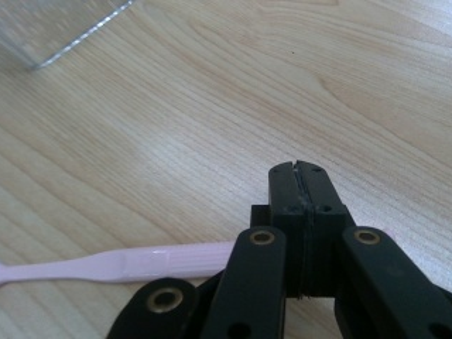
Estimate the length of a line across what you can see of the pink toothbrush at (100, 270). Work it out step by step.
Actual size ≈ 1.1 cm
Edge pixels: (99, 253), (101, 281)
Size in the image = √((101 − 99)² + (281 − 253)²) = 28 px
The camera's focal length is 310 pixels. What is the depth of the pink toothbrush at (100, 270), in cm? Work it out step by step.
Depth = focal length × actual size / size in the image = 310 × 1.1 / 28 = 12.2 cm
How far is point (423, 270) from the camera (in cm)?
11.4
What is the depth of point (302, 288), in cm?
7.7
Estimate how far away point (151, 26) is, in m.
0.17
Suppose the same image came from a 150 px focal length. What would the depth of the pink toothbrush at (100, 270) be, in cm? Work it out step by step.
Depth = focal length × actual size / size in the image = 150 × 1.1 / 28 = 5.9 cm
